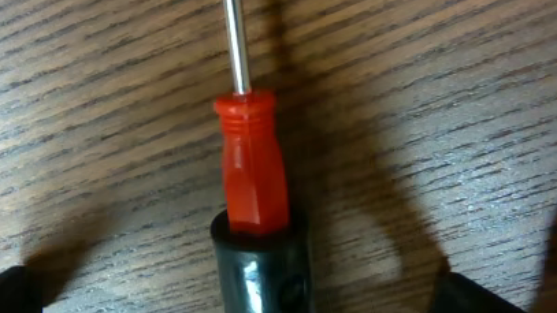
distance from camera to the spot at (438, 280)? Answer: 10.2 cm
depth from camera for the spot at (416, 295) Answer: 10.3 cm
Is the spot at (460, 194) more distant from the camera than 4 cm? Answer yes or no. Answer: Yes
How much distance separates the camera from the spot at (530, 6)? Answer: 8.2 cm
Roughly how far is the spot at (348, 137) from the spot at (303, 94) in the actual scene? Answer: 1.2 cm
